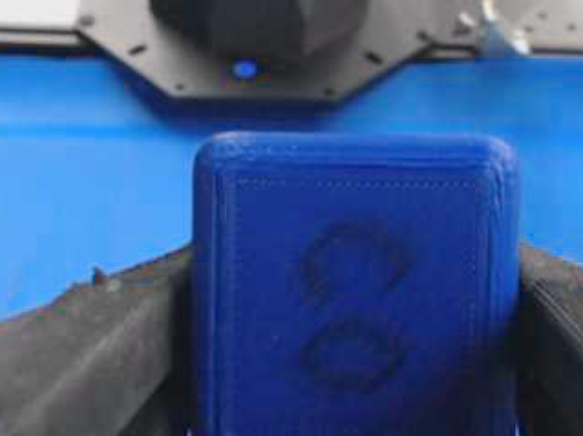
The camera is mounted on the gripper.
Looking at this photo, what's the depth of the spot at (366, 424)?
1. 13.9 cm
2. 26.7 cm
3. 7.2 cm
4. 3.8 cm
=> 1
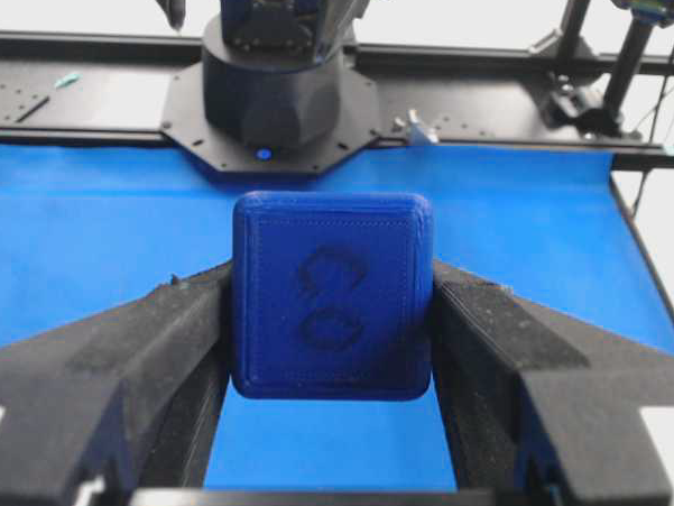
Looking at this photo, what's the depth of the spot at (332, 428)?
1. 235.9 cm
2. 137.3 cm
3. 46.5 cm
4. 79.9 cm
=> 3
